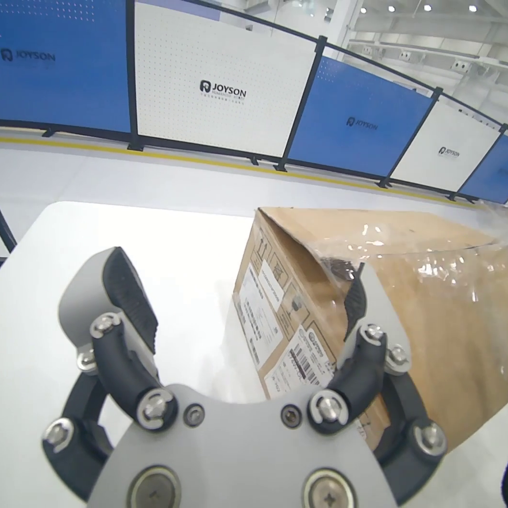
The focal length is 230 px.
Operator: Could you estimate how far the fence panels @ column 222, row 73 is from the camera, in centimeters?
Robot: 187 centimeters.
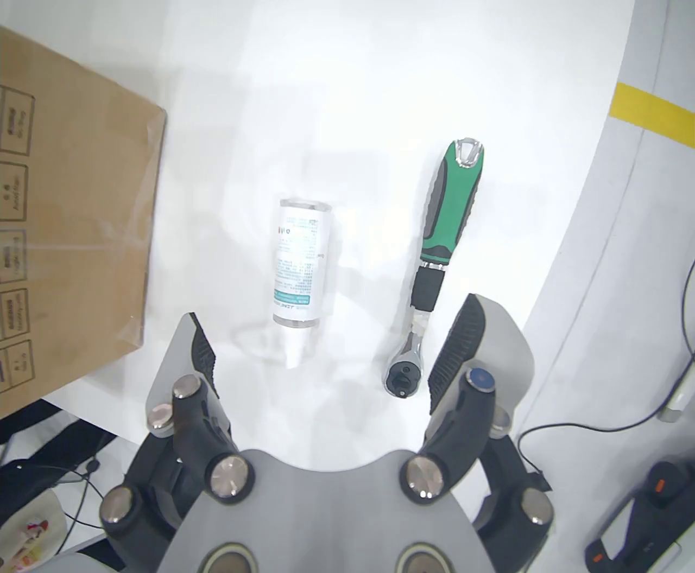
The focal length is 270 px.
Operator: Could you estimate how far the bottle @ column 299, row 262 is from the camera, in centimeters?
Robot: 19 centimeters.
